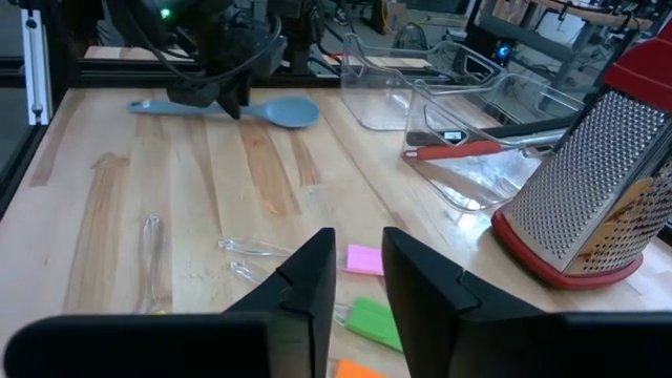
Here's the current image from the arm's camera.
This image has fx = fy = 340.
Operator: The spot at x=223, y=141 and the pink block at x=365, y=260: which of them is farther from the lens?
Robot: Farther: the spot at x=223, y=141
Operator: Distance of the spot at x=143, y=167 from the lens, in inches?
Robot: About 16 inches from the camera.
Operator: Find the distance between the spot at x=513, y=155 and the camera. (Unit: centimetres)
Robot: It's about 56 centimetres away.
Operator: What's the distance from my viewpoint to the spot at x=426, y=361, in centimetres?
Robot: Roughly 7 centimetres.
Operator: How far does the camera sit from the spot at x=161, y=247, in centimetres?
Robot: It's roughly 31 centimetres from the lens.
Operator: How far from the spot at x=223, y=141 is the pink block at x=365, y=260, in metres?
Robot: Straight line: 0.26 metres.
